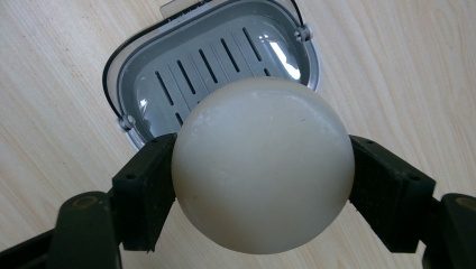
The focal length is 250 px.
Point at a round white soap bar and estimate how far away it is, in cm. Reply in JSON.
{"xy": [263, 157], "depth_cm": 7.8}
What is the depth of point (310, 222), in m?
0.08
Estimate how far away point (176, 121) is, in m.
0.18
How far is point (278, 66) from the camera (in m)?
0.18
